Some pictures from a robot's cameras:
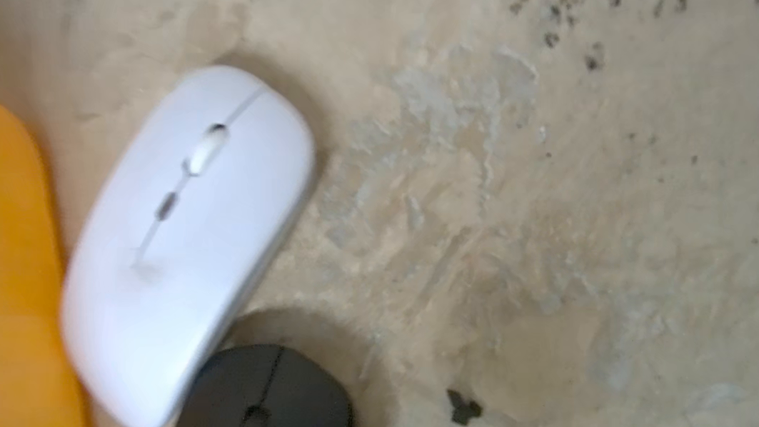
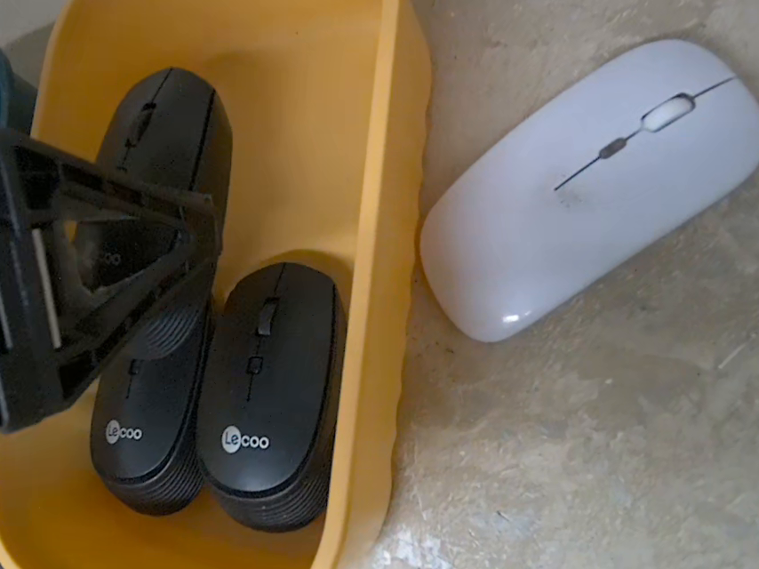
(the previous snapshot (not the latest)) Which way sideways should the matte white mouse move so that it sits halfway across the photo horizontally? right
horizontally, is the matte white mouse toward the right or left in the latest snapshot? right
